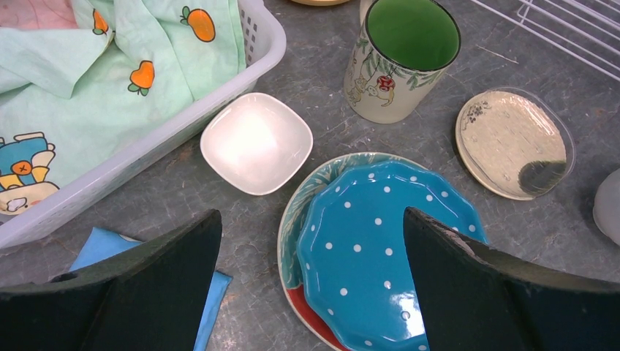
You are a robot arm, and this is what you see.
Hey, can you tell whether the square white bowl at x=256, y=135 is left or right of the gripper in this picture?
left
I need the blue cloth at x=106, y=244 at the square white bowl at x=256, y=135. Do I move it left or right in the picture?
right
Which vertical direction in the image is the blue cloth at x=106, y=244 from the square white bowl at x=256, y=135? Answer up or down.
down
